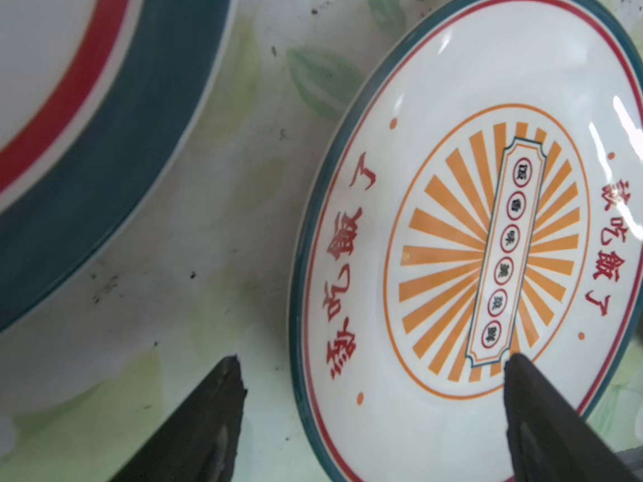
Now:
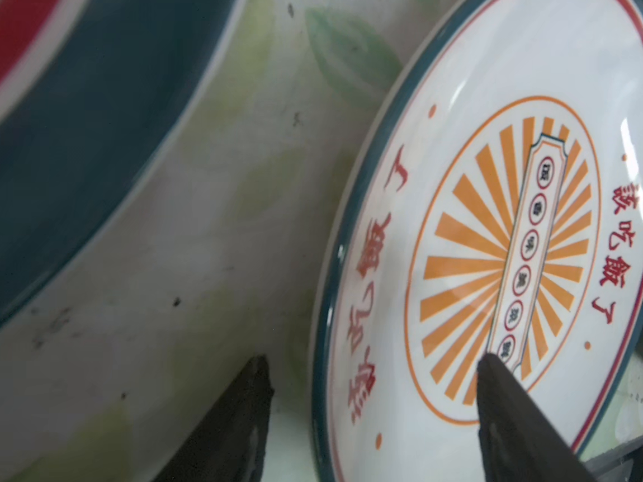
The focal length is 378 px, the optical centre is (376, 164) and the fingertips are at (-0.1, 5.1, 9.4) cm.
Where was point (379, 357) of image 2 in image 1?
[358, 328]
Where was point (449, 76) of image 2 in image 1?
[407, 91]
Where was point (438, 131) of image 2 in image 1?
[402, 139]
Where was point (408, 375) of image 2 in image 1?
[389, 347]
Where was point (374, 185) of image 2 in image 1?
[336, 184]
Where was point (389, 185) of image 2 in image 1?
[355, 184]
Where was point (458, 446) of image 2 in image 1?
[445, 416]
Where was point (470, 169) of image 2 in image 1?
[441, 171]
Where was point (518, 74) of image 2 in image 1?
[483, 85]
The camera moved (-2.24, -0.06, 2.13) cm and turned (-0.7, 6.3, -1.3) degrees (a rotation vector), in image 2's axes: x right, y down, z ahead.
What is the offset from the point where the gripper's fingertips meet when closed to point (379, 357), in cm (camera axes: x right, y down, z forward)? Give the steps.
In image 1: (358, 328)
Lens distortion: small
With the camera's turn undone = (358, 328) rotated by (0.7, -6.3, 1.3) degrees = (312, 324)
Shift in x = 312 - 379 = -67 px
Pixels from centre = 312 - 376 = -64 px
Depth = (focal length × move right - pixels from centre × move ahead) / shift = (378 × (-2.24) - (-64) × 2.13) / (-67) = (-846.72 - (-136.32)) / (-67) = -710.4 / (-67) = 10.6 cm
Right of the camera ≈ 0.1 cm
Down from the camera ≈ 5.1 cm
From the fingertips = (right, down, depth) - fingertips = (0.1, 5.1, 10.6) - (-0.1, 5.1, 9.4) = (0.2, 0.0, 1.2) cm
If I closed now, would that point be between the fingertips? maybe
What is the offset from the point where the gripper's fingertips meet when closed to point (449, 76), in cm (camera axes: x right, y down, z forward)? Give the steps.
In image 1: (407, 91)
Lens distortion: small
With the camera's turn undone = (407, 91) rotated by (0.7, -6.3, 1.3) degrees = (367, 87)
Shift in x = 367 - 449 = -82 px
Pixels from centre = 367 - 376 = -9 px
Depth = (focal length × move right - pixels from centre × move ahead) / shift = (378 × (-2.24) - (-9) × 2.13) / (-82) = (-846.72 - (-19.17)) / (-82) = -827.55 / (-82) = 10.1 cm
Right of the camera ≈ 2.0 cm
Down from the camera ≈ -2.2 cm
From the fingertips = (right, down, depth) - fingertips = (2.0, -2.2, 10.1) - (-0.1, 5.1, 9.4) = (2.1, -7.3, 0.7) cm
If I closed now, would that point be between the fingertips? no
